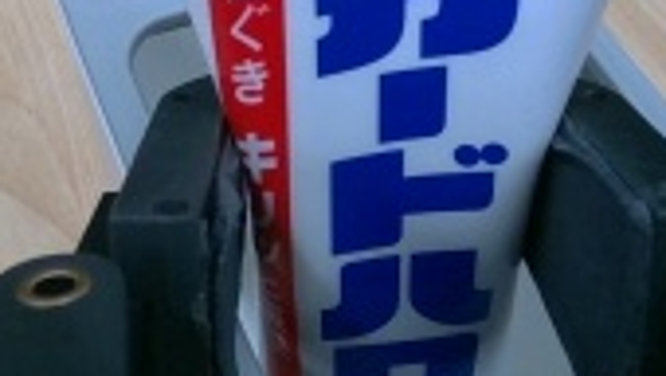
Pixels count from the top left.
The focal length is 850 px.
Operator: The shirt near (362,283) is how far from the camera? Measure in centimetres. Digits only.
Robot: Not in the image
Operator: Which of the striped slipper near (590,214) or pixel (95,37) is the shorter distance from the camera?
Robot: Can't see any striped slipper
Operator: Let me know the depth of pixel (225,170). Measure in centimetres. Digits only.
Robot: 8.0
